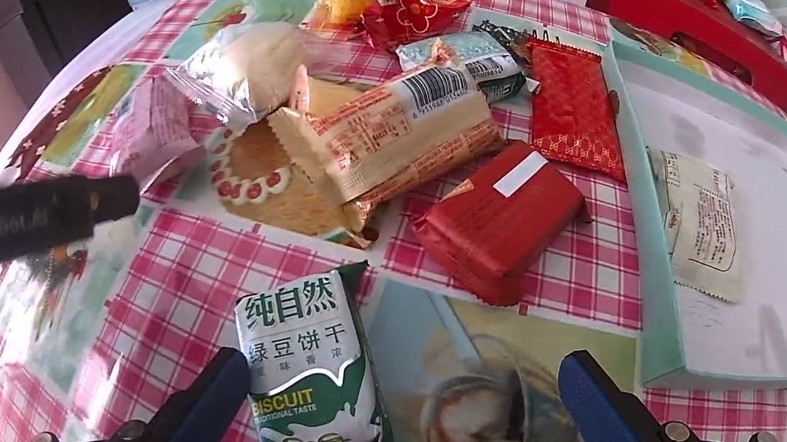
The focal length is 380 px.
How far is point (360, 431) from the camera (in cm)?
10.2
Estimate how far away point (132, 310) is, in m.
0.145
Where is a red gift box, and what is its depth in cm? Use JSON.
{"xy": [497, 222], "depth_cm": 14.1}
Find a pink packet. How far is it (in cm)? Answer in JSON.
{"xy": [156, 148], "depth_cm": 15.5}
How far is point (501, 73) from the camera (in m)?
0.192
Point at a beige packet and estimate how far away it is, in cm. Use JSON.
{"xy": [703, 239], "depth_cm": 14.4}
